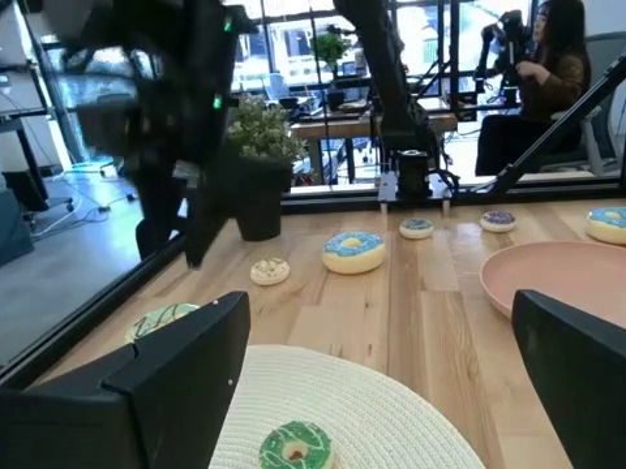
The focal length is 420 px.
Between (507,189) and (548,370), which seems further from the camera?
(507,189)

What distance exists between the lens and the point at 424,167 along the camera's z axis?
70.9 centimetres

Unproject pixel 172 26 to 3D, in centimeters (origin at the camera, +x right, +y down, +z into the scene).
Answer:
(-9.8, -14.6, 30.6)

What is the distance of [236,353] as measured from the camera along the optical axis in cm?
9.7

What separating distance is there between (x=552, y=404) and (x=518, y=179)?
68.2 centimetres

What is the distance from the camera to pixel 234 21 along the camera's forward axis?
0.336 m

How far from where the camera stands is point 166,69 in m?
0.313

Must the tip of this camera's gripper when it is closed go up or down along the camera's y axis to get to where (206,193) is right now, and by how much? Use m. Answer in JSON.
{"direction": "up", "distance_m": 0.050}

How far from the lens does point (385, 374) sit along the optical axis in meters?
0.347

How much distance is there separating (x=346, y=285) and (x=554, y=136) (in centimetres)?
43.2

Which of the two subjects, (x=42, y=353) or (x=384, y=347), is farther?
(x=42, y=353)

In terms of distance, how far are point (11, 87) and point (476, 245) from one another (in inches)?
184.32

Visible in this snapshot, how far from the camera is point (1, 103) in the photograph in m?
3.917

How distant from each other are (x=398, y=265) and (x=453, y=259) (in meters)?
0.070

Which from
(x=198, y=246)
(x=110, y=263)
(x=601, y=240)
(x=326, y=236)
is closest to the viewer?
(x=198, y=246)

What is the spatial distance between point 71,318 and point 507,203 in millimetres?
640

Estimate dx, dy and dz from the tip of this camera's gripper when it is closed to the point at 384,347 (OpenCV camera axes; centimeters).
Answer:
(4.7, 8.3, 27.3)

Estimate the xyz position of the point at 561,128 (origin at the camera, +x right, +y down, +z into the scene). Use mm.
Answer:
(392, -168, 635)

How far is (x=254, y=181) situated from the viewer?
307mm

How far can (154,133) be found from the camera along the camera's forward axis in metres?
0.308

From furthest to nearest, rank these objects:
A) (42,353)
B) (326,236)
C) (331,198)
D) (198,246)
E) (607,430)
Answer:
(331,198) → (326,236) → (42,353) → (198,246) → (607,430)

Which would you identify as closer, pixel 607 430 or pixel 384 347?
pixel 607 430

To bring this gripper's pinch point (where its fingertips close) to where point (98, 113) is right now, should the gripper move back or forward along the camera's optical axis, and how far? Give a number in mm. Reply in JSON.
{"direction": "forward", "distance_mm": 180}

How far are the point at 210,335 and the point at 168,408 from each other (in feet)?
0.054

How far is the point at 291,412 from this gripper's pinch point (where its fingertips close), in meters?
0.241

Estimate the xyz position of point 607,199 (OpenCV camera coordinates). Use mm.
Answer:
(468, -55, 634)

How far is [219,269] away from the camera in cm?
59.5
